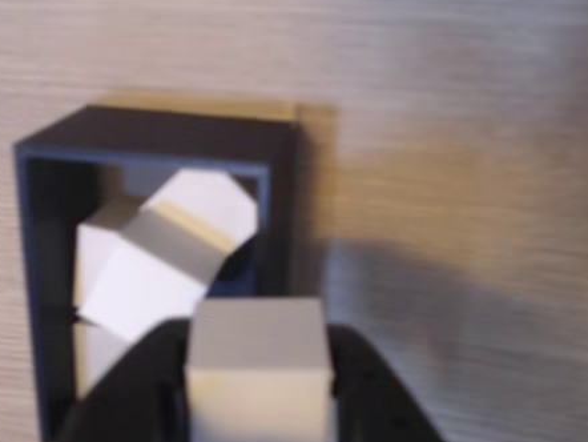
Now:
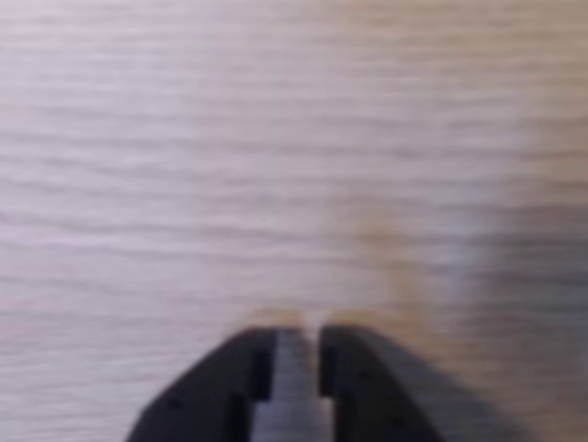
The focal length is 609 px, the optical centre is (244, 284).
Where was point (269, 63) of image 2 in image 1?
out of view
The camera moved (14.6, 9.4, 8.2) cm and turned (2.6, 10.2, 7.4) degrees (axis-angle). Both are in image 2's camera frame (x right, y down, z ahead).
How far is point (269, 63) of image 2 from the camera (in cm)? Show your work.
Match in image 1: out of view, so can't triangulate
Depth by eye ~ 11.7 cm
